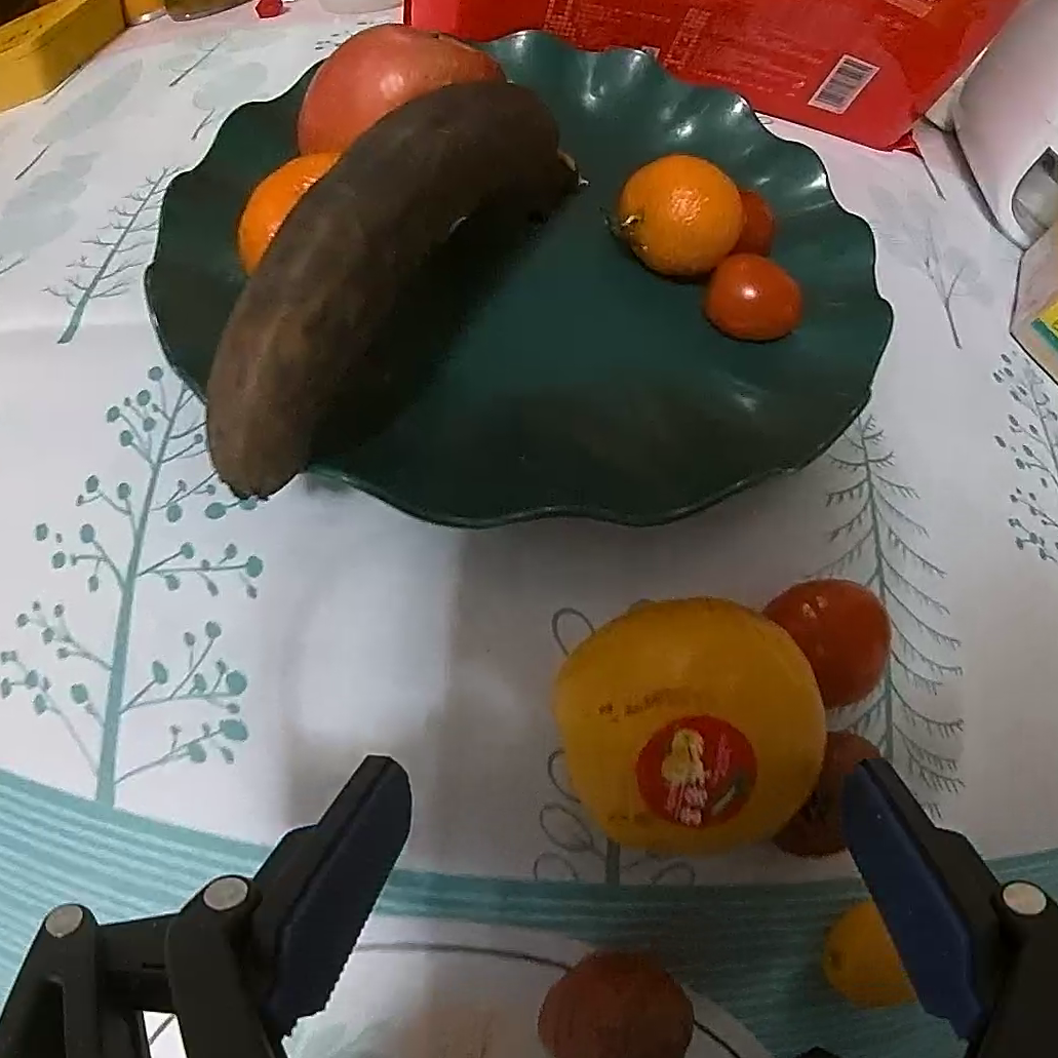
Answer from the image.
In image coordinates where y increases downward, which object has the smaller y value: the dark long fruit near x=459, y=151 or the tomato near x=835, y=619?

The dark long fruit.

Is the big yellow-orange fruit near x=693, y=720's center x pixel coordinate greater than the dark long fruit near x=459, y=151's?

Yes.

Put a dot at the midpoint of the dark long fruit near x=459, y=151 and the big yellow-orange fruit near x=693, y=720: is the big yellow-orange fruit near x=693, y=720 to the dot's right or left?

Right.

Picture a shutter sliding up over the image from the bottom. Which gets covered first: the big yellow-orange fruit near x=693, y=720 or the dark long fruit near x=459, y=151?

The big yellow-orange fruit.

